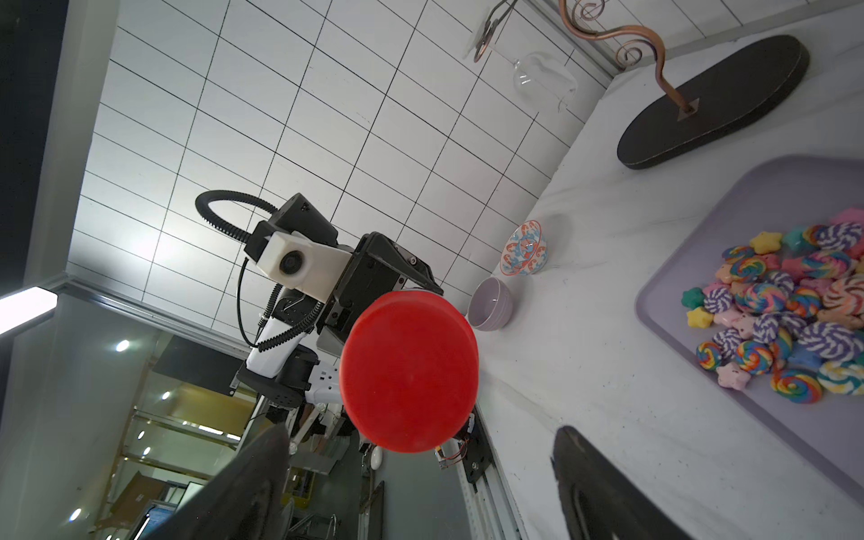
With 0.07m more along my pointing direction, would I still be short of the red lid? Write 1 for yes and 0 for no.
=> 0
